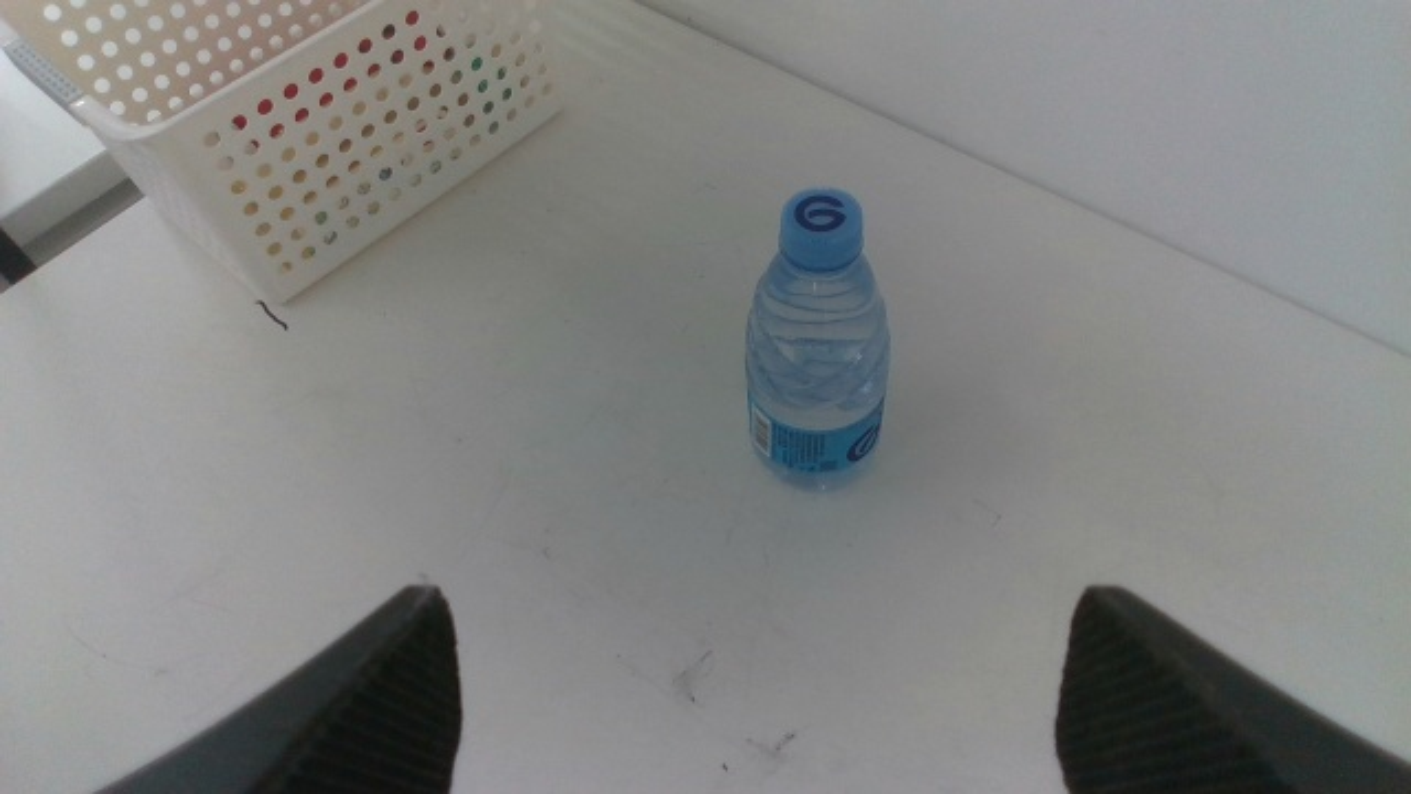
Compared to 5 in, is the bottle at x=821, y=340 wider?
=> Nope.
